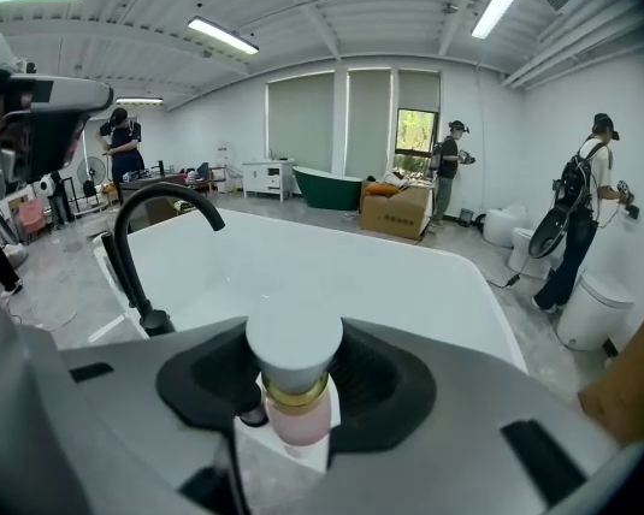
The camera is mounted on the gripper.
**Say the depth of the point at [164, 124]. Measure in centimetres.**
347 centimetres or so.

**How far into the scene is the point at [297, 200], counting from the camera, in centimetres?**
339 centimetres or so.

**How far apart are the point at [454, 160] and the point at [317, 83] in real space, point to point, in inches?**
Looks like 107 inches.

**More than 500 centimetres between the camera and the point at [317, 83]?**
Nope.

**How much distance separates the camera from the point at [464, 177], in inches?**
It's 97 inches away.

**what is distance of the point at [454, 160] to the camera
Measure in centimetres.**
Around 210 centimetres.

